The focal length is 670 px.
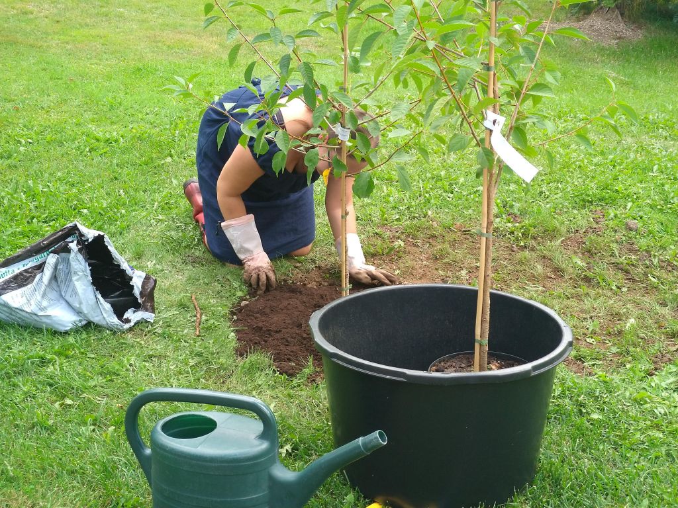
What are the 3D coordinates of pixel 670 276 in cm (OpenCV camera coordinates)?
(165, 11, 334)

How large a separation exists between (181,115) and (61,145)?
1.22 meters

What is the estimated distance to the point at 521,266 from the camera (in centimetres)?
349

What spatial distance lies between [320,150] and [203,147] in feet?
3.45

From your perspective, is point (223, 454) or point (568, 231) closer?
point (223, 454)

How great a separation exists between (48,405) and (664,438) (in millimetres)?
2060

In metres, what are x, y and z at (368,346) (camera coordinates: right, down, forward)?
(0.10, 0.30, 2.21)

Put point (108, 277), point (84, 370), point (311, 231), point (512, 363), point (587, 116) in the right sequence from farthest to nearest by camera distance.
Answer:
1. point (587, 116)
2. point (311, 231)
3. point (108, 277)
4. point (84, 370)
5. point (512, 363)

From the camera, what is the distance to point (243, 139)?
241cm

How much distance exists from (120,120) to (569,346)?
5280 mm

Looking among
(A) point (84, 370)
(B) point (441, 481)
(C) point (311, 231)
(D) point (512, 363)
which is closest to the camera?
(B) point (441, 481)

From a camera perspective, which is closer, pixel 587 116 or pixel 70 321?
pixel 70 321

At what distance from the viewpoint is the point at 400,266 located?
3.53 m

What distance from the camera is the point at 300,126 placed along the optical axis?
2852 millimetres

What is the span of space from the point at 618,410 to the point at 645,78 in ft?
26.6

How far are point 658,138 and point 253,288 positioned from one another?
4.20m

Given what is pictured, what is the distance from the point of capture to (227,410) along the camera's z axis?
2.42 m

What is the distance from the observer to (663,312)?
3020 mm

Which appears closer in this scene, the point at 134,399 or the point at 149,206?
the point at 134,399

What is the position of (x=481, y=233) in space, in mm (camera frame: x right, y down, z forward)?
(379, -56, 1798)

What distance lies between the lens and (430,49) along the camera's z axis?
5.28ft

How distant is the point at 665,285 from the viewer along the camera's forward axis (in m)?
3.26

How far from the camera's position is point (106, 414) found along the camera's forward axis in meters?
2.32
